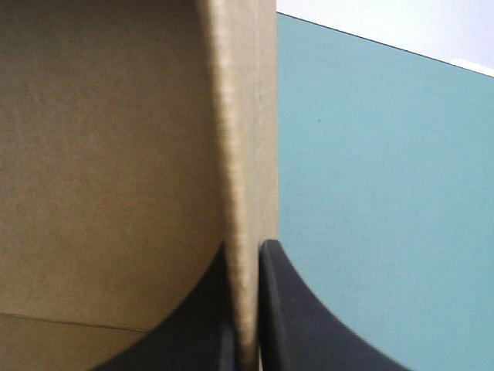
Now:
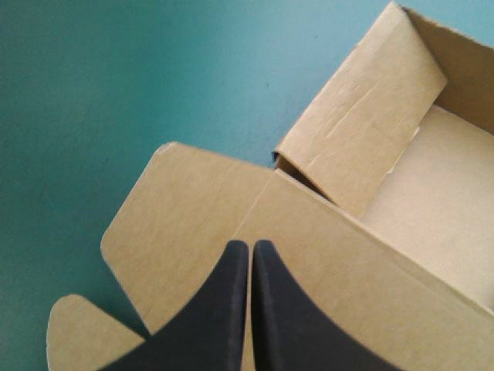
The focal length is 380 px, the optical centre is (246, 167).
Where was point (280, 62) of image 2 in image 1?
[286, 145]
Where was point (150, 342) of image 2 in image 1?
on the gripper
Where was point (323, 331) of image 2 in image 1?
on the gripper
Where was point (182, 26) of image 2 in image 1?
hidden
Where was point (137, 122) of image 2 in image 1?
hidden
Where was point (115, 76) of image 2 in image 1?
hidden
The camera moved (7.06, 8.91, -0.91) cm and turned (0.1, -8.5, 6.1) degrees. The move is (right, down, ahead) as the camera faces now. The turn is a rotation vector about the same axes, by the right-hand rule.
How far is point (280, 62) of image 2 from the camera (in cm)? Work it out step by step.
Same point in image 1: (286, 145)
Lens distortion: small
Corrected for the turn = (286, 145) rotated by (-0.1, 8.5, -6.1) degrees = (342, 138)
Parallax in y = 138 - 62 = 76 px
Pixels from centre = 138 - 167 = -29 px
Depth = (focal length × move down - pixels from centre × move ahead) / parallax = (380 × 8.91 - (-29) × (-0.91)) / 76 = (3385.8 - 26.39) / 76 = 3359.41 / 76 = 44.2 cm
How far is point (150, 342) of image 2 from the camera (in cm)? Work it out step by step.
Same point in image 1: it moves with the camera, so can't triangulate
Depth by eye ≈ 6.7 cm
